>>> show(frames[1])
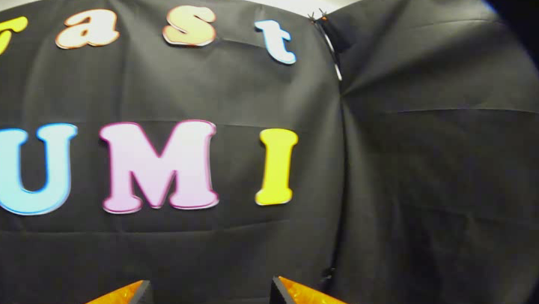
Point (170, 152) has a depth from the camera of 78.8 cm.
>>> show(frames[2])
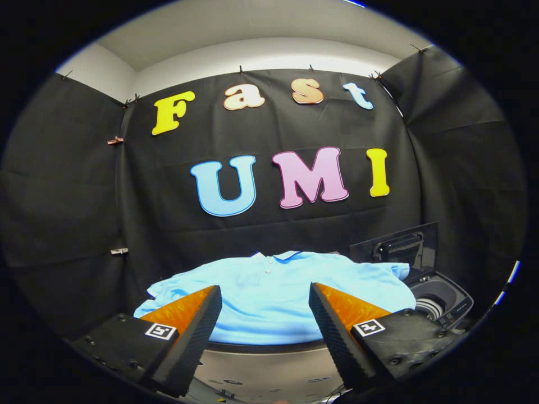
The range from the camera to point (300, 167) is 87.0 cm.
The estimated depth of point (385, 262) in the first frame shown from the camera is 77.1 cm.
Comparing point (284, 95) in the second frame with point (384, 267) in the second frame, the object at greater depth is point (284, 95) in the second frame.
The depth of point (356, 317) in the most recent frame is 8.0 cm.
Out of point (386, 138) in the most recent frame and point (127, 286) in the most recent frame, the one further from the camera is point (386, 138) in the most recent frame.
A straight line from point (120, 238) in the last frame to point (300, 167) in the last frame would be 104.2 cm long.
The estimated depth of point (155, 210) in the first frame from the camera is 73.9 cm.
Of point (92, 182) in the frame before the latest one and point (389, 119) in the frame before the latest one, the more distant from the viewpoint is point (389, 119) in the frame before the latest one.
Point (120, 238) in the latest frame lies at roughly 72.9 cm from the camera.
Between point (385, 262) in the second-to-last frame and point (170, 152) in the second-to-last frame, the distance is 91.7 cm.
